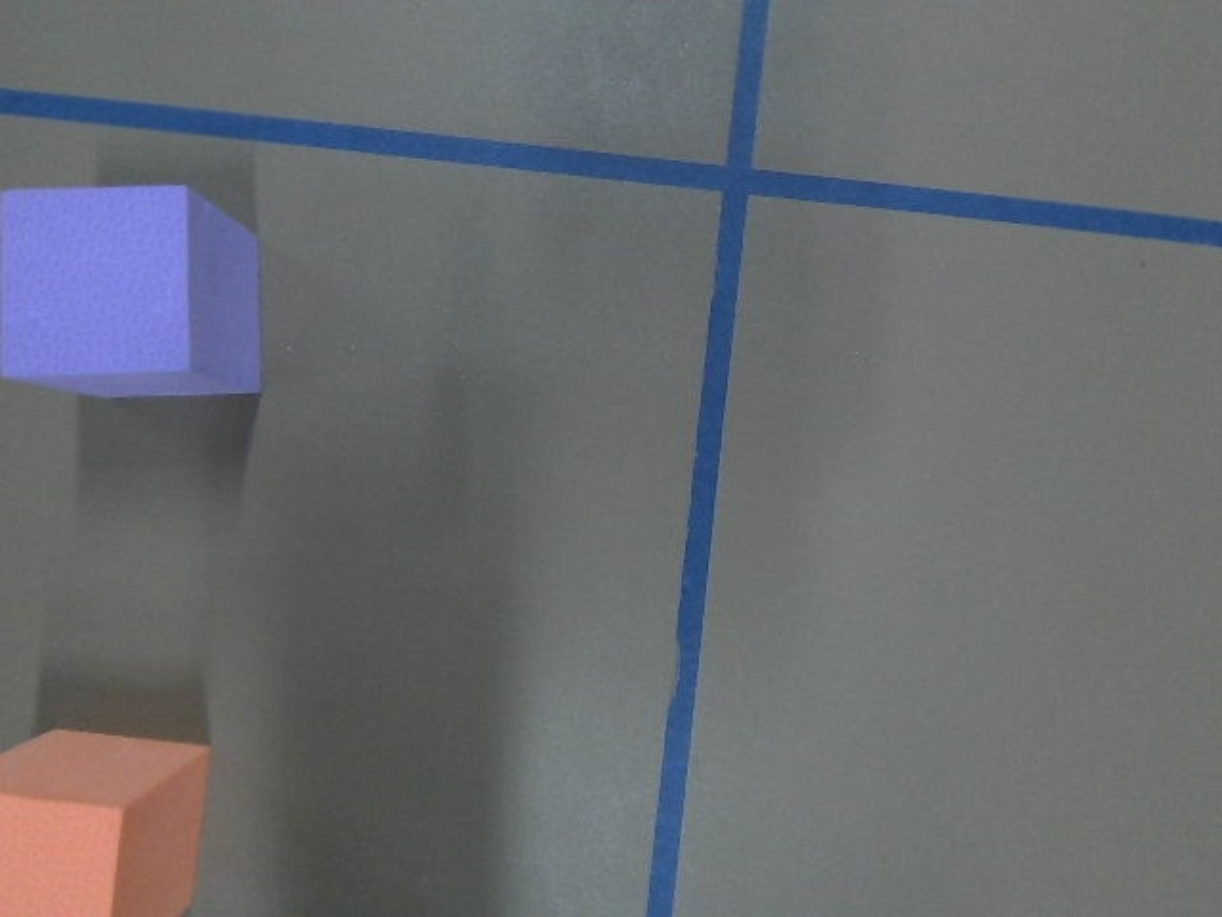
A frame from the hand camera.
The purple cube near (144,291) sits 28.0 centimeters from the camera.
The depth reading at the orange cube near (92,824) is 26.6 centimeters.
